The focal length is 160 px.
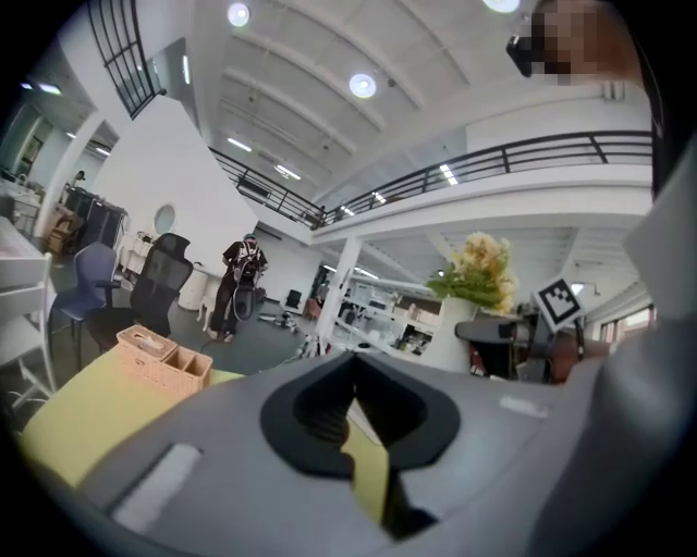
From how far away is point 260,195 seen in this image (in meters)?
4.267

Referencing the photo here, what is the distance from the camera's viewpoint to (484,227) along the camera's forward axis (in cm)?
158.0

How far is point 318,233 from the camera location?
4.734 m

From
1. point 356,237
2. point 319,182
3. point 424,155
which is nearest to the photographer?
point 356,237

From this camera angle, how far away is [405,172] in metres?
4.612

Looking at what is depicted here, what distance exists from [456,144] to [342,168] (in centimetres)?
404.4

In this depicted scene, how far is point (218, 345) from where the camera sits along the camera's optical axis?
5.491 ft

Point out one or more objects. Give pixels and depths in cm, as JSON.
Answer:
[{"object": "bouquet", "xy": [479, 273], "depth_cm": 21.6}]

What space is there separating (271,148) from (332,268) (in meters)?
5.536

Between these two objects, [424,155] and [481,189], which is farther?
[424,155]

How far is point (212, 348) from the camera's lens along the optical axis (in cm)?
155.2

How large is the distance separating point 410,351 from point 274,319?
2.990m

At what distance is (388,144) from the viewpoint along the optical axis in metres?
3.875

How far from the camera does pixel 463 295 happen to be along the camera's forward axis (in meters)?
0.227

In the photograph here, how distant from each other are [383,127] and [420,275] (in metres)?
4.948

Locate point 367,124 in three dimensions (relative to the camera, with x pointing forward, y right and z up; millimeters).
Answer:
(4024, 520, 4602)

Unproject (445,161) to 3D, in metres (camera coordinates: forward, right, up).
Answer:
(2.283, 1.647, 1.940)

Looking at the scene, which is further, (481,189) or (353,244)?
(353,244)
